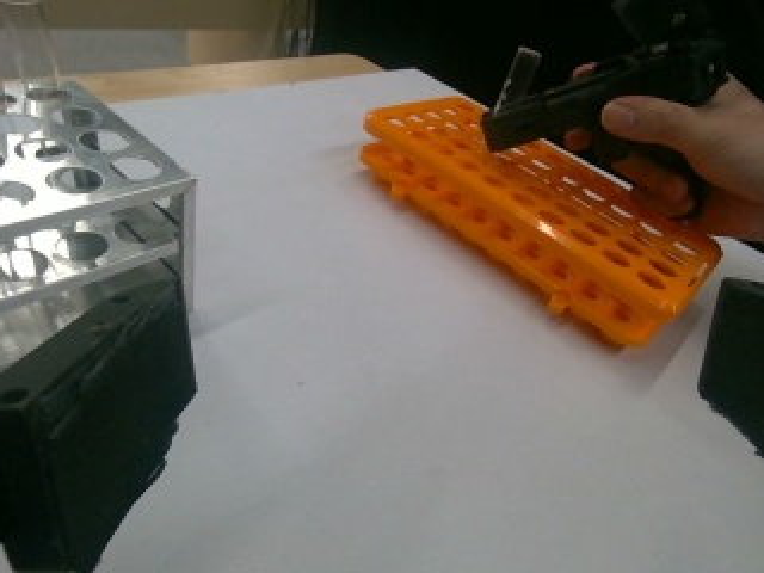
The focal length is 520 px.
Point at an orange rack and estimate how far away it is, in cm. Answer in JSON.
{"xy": [555, 225], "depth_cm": 31.2}
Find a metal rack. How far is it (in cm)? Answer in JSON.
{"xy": [29, 204], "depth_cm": 17.4}
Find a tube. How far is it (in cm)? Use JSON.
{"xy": [516, 77], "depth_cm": 33.2}
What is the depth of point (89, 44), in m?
1.909
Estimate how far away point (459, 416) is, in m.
0.248
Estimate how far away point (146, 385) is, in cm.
7.6
